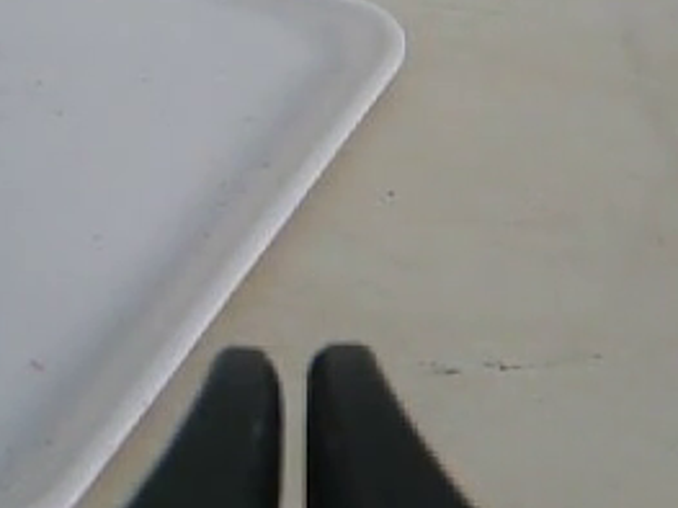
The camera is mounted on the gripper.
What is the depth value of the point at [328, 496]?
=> 94 mm
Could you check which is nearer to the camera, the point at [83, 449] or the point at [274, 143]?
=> the point at [83, 449]
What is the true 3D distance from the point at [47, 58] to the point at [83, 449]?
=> 178 mm
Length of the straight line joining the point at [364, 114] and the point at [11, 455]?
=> 174 mm
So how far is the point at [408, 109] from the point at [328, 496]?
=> 351 mm
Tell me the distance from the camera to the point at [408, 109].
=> 438 mm
